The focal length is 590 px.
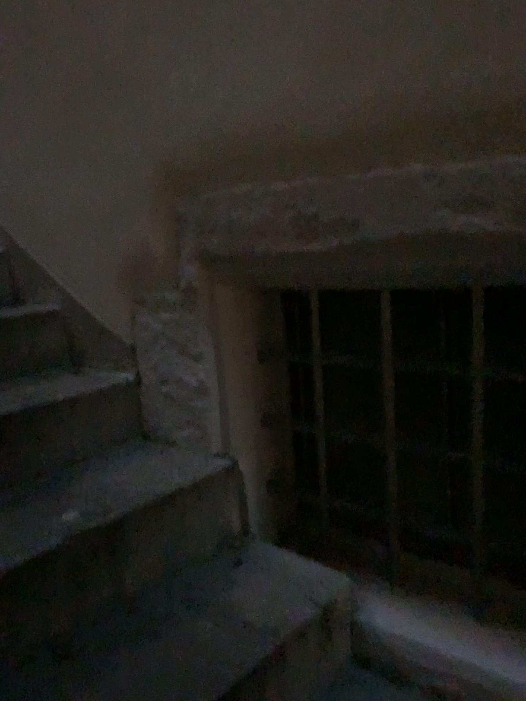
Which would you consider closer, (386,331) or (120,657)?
(120,657)

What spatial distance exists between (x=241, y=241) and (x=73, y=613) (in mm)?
778

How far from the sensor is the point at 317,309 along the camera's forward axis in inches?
49.7

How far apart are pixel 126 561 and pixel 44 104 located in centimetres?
125

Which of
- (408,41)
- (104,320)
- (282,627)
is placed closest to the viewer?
(408,41)

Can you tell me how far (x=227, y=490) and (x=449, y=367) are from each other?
23.2 inches

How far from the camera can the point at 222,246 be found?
1.25 m

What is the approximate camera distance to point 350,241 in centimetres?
105

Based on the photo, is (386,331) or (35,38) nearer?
(386,331)

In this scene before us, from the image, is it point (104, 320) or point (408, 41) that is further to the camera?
point (104, 320)

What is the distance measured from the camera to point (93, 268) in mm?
1595

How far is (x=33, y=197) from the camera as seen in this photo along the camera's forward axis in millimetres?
1775

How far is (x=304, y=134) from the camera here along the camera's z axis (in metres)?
1.05

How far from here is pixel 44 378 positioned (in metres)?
1.48

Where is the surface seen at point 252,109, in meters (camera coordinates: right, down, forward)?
(-0.02, -0.44, 1.12)

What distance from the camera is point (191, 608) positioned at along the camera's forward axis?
1.10 m

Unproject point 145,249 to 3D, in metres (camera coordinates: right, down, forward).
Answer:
(-0.28, -0.23, 1.43)

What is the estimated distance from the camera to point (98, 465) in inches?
53.2

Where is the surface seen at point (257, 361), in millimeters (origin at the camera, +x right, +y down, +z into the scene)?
(-10, 44, 1395)

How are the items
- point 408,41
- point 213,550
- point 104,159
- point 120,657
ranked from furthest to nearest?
point 104,159 > point 213,550 > point 120,657 > point 408,41

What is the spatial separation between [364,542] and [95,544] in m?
0.61

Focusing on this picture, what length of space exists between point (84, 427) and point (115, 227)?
0.51 metres

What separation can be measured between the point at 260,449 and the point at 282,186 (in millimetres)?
634
